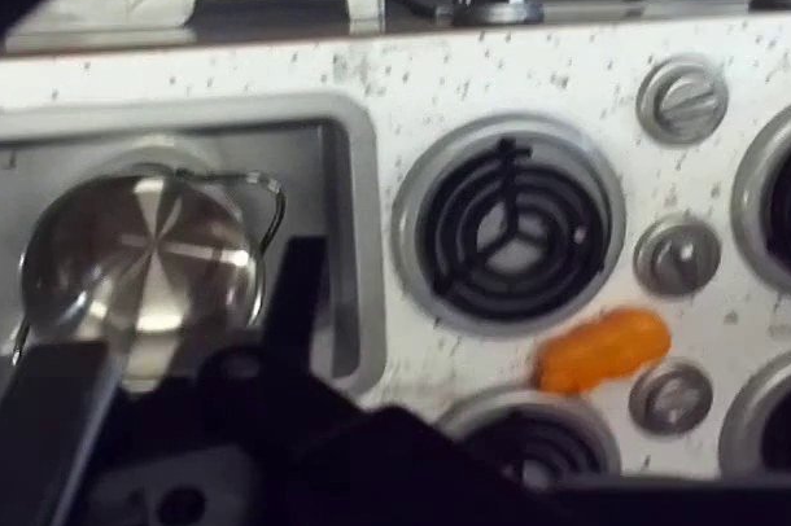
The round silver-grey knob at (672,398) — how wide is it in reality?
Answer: 52 millimeters
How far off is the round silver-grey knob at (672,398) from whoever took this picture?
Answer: 581 millimeters
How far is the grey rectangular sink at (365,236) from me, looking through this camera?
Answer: 526 millimeters
